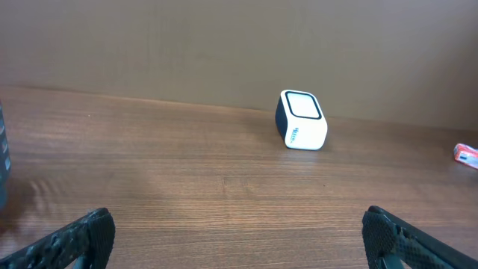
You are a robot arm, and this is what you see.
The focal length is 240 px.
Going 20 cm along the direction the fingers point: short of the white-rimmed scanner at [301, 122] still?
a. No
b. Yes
b
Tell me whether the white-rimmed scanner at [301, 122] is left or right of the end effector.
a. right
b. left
a
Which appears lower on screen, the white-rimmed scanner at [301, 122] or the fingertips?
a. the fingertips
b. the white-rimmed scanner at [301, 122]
a
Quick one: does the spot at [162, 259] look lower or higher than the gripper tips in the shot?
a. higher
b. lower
b
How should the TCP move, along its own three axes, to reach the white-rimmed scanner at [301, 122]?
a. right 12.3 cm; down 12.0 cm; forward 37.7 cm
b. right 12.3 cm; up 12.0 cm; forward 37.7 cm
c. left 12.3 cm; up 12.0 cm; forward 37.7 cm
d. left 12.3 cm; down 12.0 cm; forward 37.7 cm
a
